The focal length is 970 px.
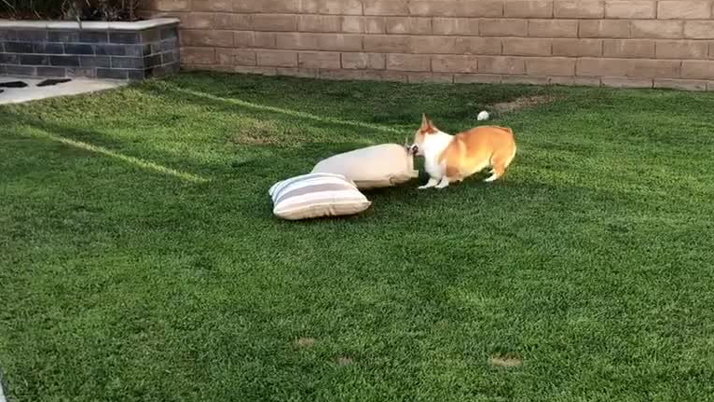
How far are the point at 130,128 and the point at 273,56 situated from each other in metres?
2.78

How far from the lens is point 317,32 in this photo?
9363 millimetres

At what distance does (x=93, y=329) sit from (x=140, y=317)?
0.56ft

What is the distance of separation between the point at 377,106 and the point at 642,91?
2354 mm

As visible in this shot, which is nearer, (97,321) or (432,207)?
(97,321)

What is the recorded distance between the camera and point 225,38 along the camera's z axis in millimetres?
9665

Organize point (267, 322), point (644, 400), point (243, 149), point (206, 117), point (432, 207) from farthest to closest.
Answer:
point (206, 117)
point (243, 149)
point (432, 207)
point (267, 322)
point (644, 400)

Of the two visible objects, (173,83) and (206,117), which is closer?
(206,117)

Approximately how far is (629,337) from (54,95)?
21.1 feet

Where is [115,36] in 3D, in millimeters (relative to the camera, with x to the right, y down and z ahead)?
(-2227, -1514, 9092)

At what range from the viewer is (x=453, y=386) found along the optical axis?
2.83 metres

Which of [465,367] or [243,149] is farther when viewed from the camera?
[243,149]

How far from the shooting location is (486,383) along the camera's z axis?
2.85 meters

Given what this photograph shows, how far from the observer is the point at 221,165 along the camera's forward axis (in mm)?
5869

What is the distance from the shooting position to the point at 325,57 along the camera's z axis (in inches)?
371

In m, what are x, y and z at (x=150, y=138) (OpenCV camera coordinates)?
(-1.40, -0.43, 6.71)

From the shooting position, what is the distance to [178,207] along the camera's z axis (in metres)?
4.93

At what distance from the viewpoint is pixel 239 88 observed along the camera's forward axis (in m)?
8.80

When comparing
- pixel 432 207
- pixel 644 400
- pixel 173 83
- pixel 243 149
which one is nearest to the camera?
pixel 644 400

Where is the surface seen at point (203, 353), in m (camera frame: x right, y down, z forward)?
(-0.49, 0.48, 3.13)

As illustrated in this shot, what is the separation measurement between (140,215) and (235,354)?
6.02ft

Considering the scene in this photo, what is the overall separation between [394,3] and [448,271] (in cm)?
560

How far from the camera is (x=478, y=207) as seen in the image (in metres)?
4.80
